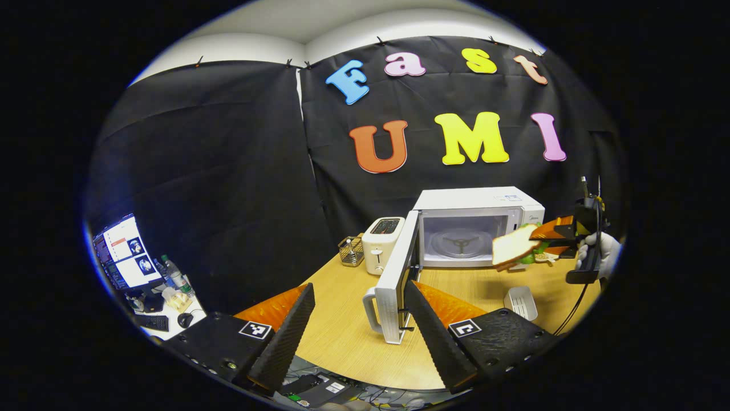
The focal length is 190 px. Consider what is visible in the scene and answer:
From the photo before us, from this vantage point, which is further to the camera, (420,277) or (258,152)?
(258,152)

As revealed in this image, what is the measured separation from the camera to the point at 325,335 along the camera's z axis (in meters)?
0.346

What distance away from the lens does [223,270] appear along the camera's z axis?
62.5 centimetres

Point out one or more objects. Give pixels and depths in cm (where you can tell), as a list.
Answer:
- microwave (477, 228): 60.9 cm
- table (342, 337): 34.2 cm
- door (393, 286): 23.3 cm
- turntable (458, 242): 58.8 cm
- sandwich (515, 247)
- small white holder (520, 301)

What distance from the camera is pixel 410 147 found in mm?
805

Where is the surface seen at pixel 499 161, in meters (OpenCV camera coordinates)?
(0.649, -0.254, 0.666)

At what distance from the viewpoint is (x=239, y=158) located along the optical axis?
2.202 ft

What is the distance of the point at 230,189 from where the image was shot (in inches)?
26.01

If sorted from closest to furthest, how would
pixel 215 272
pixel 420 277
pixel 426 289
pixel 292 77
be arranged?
pixel 426 289 < pixel 420 277 < pixel 215 272 < pixel 292 77

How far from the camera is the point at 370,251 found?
55.2 cm

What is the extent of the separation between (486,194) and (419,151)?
407mm

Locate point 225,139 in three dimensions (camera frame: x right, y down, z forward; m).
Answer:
(-0.636, -0.358, 0.601)

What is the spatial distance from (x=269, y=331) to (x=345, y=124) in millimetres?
987

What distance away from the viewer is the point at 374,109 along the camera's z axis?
80.2 centimetres

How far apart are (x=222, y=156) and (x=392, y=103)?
2.841 ft

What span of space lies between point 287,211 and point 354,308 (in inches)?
25.04

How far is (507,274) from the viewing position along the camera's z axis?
1.349 ft

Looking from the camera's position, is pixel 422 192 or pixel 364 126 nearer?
pixel 422 192
